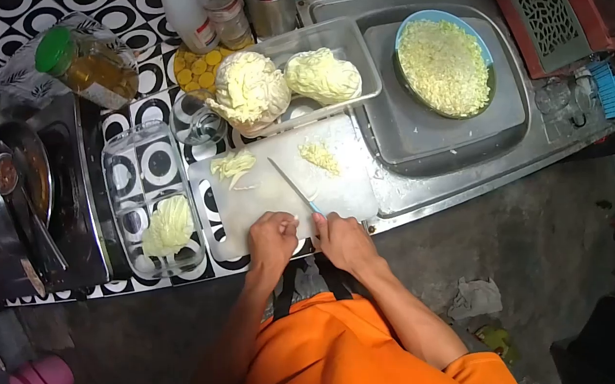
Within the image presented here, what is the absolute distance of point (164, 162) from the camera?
1.798ft

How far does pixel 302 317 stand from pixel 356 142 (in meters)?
0.320

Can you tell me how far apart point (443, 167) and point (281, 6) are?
18.63 inches

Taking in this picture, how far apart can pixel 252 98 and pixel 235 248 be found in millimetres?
326

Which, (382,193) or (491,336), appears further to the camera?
(491,336)

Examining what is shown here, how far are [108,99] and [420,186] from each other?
2.095 feet

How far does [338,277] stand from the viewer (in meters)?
0.538

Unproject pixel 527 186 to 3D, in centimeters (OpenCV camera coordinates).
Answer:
(123.1, -1.8, 135.2)

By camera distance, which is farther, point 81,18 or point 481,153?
point 481,153

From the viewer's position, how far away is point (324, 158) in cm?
53.2

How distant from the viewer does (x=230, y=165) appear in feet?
1.761

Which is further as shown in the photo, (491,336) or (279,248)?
(491,336)

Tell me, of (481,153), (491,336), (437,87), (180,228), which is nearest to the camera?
(437,87)

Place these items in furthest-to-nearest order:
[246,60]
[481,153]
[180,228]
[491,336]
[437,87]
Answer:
[491,336] > [481,153] > [180,228] > [437,87] > [246,60]

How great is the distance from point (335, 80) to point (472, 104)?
24.5 cm

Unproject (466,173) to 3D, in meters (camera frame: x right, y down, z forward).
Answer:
(0.332, -0.035, 0.566)

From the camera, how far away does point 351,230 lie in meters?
0.457

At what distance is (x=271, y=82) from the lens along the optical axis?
36.5 cm

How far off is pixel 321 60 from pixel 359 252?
0.956 ft

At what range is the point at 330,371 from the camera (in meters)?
0.319

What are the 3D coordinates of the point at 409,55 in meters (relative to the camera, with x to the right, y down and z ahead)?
(0.170, -0.221, 0.435)

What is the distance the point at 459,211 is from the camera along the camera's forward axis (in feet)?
4.396

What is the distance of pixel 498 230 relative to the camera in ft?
4.540
